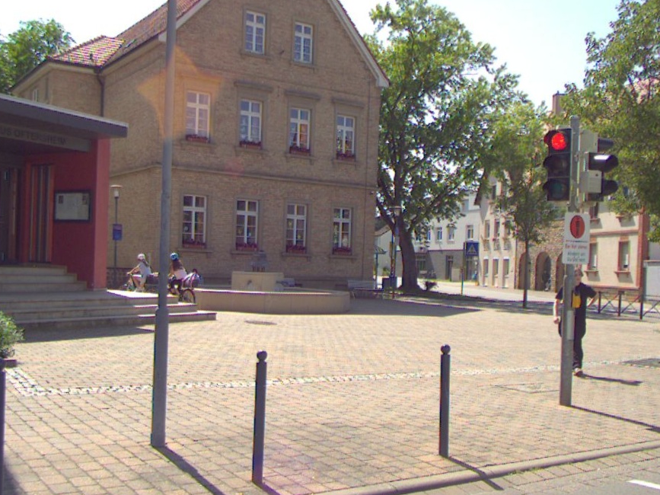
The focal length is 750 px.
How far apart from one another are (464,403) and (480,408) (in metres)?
0.31

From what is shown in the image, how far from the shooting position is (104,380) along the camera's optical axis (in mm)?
8485

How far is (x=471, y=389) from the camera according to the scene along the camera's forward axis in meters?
9.40

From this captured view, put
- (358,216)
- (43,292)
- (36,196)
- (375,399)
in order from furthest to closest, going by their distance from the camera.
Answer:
(358,216), (36,196), (43,292), (375,399)

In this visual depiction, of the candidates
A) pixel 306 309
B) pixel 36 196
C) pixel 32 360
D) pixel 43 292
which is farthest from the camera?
pixel 306 309

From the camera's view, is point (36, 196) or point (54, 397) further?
point (36, 196)

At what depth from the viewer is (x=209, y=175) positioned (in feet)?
101

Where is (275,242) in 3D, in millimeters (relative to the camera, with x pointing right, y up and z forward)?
(-2420, 206, 32718)

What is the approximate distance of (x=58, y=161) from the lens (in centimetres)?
1771

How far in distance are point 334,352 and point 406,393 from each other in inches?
127

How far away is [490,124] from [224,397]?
3605cm

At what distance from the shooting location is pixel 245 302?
2188cm

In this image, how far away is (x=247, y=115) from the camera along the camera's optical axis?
105 feet

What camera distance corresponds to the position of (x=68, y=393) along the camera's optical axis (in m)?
7.57

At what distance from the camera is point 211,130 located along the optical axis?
30.9 meters

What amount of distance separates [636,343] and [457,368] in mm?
7411

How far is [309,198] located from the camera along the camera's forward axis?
1331 inches

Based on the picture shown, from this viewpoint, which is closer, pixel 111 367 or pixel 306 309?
pixel 111 367

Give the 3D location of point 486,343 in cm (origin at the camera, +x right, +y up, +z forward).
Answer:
(305, -182, 1511)

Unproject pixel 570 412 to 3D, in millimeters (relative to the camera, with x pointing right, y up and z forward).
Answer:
(2578, -1714, 8325)

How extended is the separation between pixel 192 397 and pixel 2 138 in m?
12.7

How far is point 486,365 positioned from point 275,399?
4723 mm

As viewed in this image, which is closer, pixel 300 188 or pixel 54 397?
pixel 54 397
